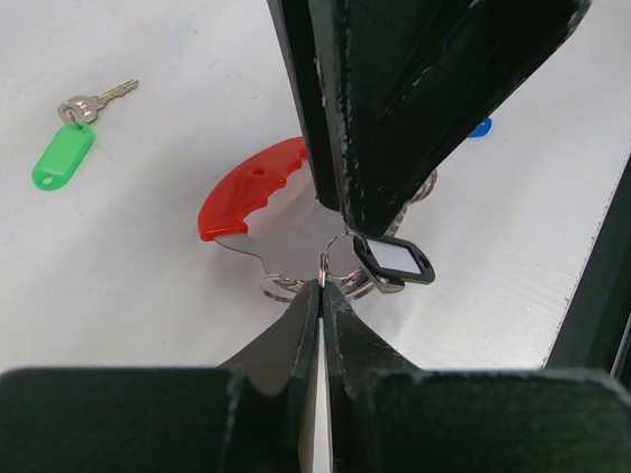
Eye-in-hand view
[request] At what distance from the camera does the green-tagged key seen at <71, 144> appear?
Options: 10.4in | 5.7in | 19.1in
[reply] 10.4in
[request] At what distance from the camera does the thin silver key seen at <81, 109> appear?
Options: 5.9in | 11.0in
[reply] 11.0in
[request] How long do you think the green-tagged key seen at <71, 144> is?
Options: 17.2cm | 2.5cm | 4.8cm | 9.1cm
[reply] 4.8cm
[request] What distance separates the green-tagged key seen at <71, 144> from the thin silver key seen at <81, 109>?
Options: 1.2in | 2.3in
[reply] 1.2in
